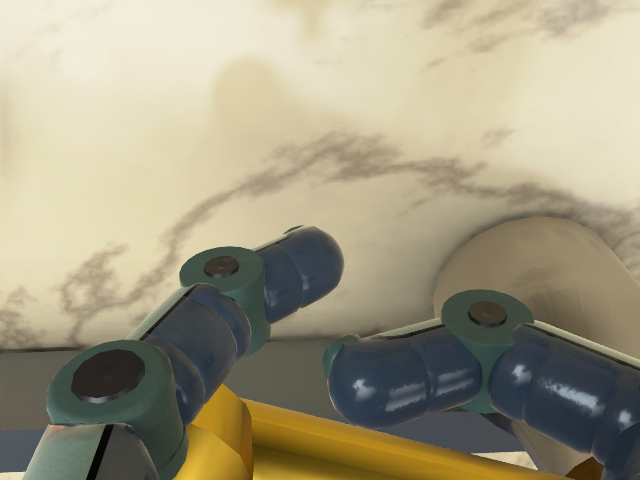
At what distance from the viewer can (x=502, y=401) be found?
6.6 centimetres

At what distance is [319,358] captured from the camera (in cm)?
23.0

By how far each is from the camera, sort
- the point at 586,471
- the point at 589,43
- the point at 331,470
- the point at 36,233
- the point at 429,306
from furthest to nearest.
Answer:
the point at 429,306 → the point at 36,233 → the point at 589,43 → the point at 586,471 → the point at 331,470

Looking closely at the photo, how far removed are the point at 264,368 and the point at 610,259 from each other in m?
0.128

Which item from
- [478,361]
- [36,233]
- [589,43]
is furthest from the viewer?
[36,233]

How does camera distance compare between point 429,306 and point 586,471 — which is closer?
point 586,471

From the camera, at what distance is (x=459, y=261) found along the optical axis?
0.213 metres

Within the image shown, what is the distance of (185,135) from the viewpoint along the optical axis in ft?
0.647

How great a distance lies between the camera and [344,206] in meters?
0.212

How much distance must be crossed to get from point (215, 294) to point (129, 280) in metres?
0.164

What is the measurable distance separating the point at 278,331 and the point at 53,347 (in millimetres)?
93

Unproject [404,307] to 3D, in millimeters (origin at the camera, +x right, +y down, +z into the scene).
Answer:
(34, 27, 236)

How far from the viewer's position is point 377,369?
2.52 inches

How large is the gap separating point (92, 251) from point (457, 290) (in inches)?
5.25

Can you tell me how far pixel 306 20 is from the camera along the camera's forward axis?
179 mm

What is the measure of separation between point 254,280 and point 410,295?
0.163 meters

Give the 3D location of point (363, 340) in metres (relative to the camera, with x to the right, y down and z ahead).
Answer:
(0.005, 0.012, 0.068)

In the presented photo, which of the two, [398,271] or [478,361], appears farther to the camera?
[398,271]

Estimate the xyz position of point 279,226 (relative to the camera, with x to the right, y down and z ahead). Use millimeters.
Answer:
(-15, -5, 216)

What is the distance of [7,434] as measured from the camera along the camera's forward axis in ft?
0.680

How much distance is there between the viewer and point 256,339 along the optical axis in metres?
0.081

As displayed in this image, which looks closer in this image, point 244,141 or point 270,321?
point 270,321
